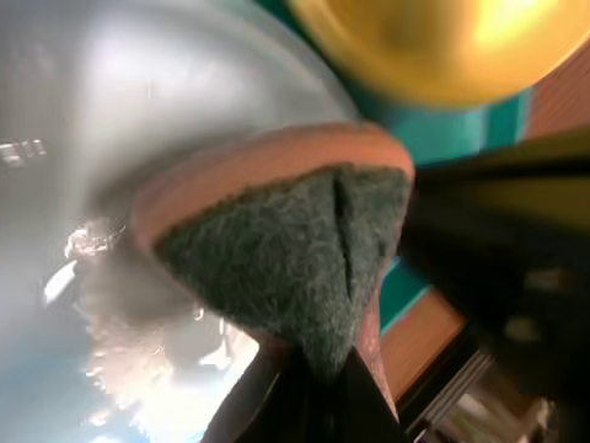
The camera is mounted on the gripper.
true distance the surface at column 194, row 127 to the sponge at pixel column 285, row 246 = 0.043 m
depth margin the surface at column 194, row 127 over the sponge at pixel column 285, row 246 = 0.021 m
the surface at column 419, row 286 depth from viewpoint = 0.200 m
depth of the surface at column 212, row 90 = 0.100 m
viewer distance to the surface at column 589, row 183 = 0.089 m
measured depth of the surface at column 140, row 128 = 0.096 m
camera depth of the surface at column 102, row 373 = 0.117 m
